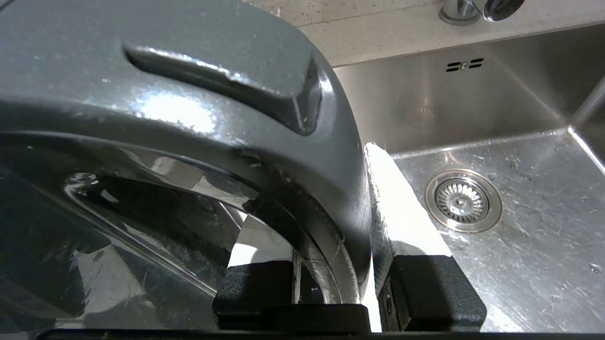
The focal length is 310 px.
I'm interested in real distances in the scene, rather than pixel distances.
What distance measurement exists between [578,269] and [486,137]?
0.753 feet

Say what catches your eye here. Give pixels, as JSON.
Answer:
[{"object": "electric kettle", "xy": [198, 118]}]

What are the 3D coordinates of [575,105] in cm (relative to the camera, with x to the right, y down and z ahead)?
(42.2, -11.1, 47.4)

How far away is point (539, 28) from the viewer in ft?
1.223

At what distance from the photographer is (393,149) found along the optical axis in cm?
52.1

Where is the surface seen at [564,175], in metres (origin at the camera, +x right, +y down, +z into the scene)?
(0.416, -0.001, 0.487)

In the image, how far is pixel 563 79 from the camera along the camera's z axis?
0.429 metres

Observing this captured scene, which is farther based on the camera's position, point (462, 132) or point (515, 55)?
point (462, 132)

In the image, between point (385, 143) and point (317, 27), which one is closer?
point (317, 27)

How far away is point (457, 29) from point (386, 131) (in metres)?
0.165

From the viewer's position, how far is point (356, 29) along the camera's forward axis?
0.402m

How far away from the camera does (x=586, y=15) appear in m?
0.374

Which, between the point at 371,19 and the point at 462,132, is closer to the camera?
the point at 371,19

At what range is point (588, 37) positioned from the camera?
378 millimetres

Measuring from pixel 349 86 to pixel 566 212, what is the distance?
1.252 feet

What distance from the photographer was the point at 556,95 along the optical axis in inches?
17.85

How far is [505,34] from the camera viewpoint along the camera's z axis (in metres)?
0.374

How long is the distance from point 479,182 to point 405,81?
22.3cm
